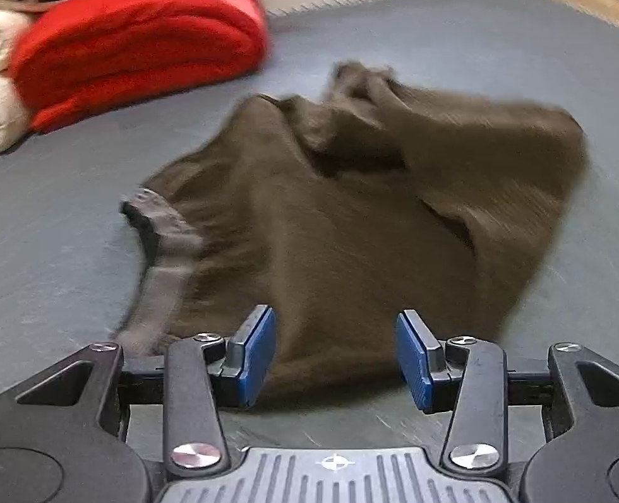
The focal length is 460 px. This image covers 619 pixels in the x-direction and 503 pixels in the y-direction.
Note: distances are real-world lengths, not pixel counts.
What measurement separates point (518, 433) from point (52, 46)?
1.01 m

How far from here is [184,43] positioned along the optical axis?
85.2 centimetres

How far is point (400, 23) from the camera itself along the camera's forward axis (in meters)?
1.05

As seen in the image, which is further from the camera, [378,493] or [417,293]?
[417,293]

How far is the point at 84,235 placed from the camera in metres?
0.53

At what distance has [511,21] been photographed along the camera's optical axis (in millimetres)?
926

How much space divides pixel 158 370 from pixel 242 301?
0.26m

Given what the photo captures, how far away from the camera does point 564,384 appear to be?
74mm

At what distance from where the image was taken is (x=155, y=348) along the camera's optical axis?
337 mm

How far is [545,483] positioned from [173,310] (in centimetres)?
33.7

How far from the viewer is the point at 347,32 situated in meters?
1.06

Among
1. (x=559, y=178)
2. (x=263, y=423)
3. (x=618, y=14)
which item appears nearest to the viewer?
(x=263, y=423)

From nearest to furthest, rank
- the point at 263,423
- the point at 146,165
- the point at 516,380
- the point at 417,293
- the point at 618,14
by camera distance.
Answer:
1. the point at 516,380
2. the point at 263,423
3. the point at 417,293
4. the point at 146,165
5. the point at 618,14

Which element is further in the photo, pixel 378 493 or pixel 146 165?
pixel 146 165

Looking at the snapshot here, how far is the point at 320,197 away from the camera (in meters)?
0.42

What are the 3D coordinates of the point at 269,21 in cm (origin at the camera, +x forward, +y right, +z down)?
(130.8, -12.7, -68.5)

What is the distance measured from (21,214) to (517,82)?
2.552 ft

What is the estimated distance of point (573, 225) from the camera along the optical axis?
1.212ft

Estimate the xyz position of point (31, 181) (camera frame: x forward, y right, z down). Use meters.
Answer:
(0.713, -0.479, -0.110)

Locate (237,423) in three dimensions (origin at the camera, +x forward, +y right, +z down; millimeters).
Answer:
(283, -45, 108)

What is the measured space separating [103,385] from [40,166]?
2.777ft

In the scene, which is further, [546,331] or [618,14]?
[618,14]

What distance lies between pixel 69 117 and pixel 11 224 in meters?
0.43
